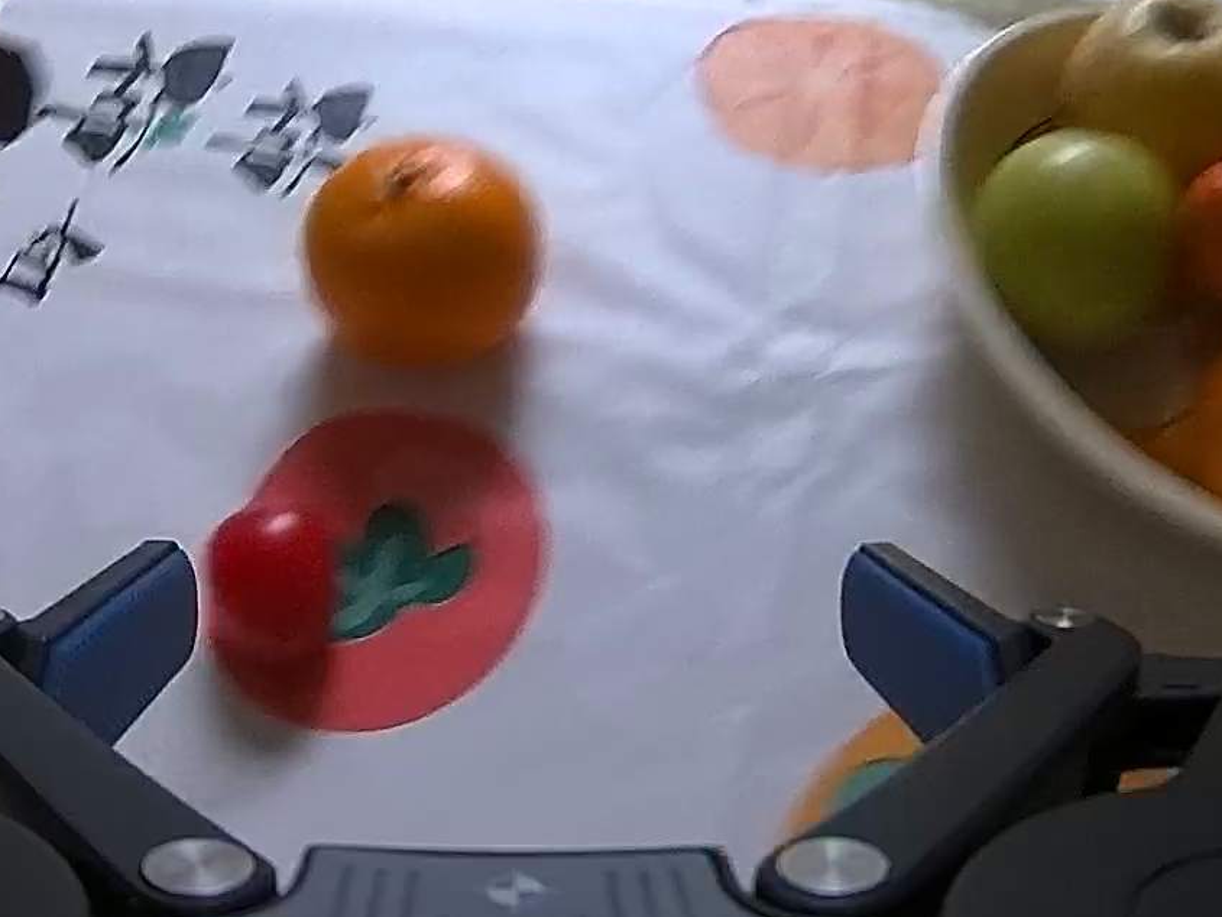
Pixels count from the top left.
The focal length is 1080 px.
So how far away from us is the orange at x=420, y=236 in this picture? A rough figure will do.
~25 cm.
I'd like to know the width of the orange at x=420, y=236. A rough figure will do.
~6 cm.
